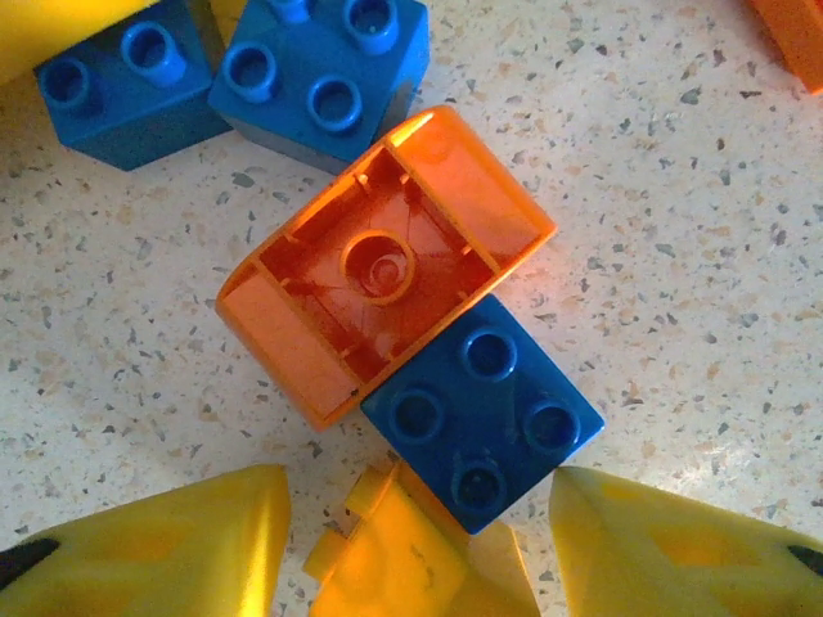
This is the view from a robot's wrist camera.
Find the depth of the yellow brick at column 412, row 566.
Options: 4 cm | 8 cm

8 cm

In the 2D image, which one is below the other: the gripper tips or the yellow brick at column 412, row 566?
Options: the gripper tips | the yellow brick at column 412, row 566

the yellow brick at column 412, row 566

